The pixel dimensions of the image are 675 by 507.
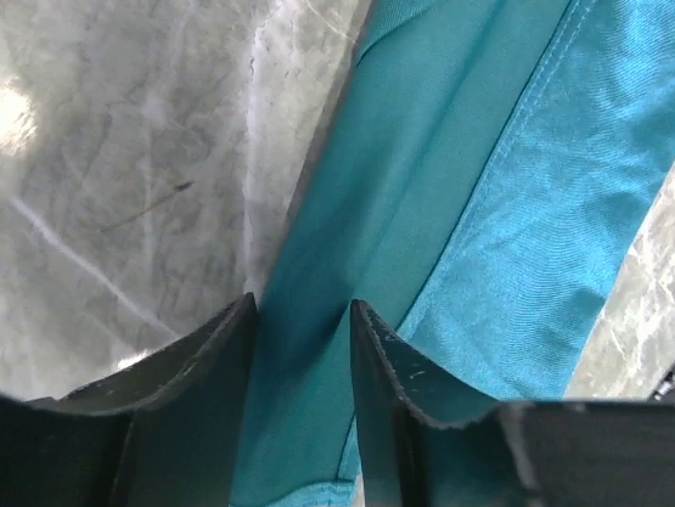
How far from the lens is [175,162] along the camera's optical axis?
0.428ft

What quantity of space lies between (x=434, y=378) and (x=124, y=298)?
0.094 m

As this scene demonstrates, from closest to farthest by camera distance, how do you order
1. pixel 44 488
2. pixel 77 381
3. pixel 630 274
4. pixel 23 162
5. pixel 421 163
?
pixel 44 488 → pixel 23 162 → pixel 77 381 → pixel 421 163 → pixel 630 274

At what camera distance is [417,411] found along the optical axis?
0.066m

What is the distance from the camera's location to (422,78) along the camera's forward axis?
14.6cm

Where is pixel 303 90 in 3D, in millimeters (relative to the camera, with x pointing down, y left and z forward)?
(-48, 10, 140)

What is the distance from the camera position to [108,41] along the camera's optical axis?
114 mm

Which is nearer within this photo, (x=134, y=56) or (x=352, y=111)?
(x=134, y=56)

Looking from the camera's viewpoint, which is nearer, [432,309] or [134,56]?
[134,56]

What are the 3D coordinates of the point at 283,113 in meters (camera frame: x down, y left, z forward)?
(-0.041, 0.016, 0.140)

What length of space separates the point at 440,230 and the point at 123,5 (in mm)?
120

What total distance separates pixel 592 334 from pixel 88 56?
0.252 m

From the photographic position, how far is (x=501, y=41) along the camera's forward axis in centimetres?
16.1

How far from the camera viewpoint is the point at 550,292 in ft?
0.675

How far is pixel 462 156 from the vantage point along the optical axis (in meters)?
0.168

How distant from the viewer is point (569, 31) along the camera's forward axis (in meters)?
0.170

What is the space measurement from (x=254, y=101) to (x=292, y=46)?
0.062 feet

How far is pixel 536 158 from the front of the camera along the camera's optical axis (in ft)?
0.602

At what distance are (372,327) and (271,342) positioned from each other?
1.90 inches

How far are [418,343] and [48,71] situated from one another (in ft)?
0.482

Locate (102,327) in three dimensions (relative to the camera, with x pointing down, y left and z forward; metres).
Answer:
(0.022, 0.068, 0.135)

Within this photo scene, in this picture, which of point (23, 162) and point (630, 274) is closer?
point (23, 162)

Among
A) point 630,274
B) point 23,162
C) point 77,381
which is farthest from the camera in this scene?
point 630,274
